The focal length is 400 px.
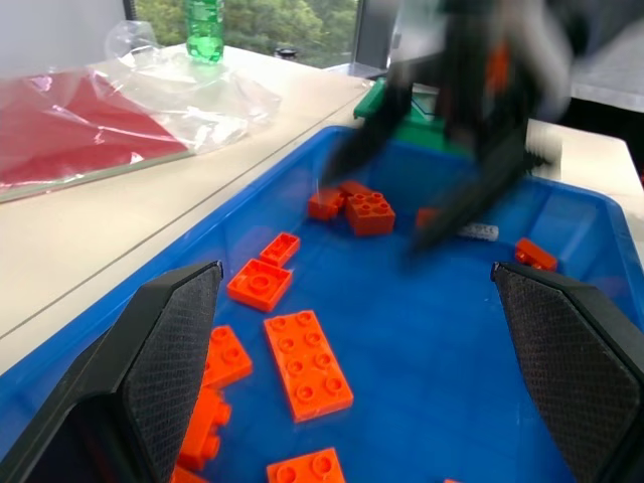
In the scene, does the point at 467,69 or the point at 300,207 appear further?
the point at 300,207

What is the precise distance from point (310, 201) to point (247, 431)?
0.637 ft

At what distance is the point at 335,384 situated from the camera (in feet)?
0.663

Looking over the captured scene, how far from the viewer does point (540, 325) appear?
8.1 cm

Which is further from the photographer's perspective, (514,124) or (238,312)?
(238,312)

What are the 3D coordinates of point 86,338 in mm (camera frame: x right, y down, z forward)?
(-95, 38, 161)

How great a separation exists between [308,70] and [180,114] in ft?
1.077

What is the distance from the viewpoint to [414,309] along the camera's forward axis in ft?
0.843

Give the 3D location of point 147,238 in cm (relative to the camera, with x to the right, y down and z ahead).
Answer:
(-13.3, -0.5, 30.6)

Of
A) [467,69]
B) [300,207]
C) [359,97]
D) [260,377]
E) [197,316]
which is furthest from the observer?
[359,97]

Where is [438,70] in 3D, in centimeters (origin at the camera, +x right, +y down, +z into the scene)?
(5.8, -8.6, 19.2)

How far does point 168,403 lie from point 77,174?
35.9 centimetres

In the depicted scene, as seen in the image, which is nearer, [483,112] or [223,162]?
[483,112]

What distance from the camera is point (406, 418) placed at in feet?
0.649

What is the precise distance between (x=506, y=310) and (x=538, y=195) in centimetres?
25.0

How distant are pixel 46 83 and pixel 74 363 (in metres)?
0.532

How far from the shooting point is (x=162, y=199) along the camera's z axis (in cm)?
35.6

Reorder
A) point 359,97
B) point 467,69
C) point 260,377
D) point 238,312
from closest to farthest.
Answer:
point 467,69
point 260,377
point 238,312
point 359,97

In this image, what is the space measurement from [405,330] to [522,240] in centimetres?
14.1

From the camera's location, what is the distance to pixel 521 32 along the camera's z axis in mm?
165

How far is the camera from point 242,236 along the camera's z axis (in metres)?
0.255

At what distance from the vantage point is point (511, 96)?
18.2 cm

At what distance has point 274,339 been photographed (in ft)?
0.722
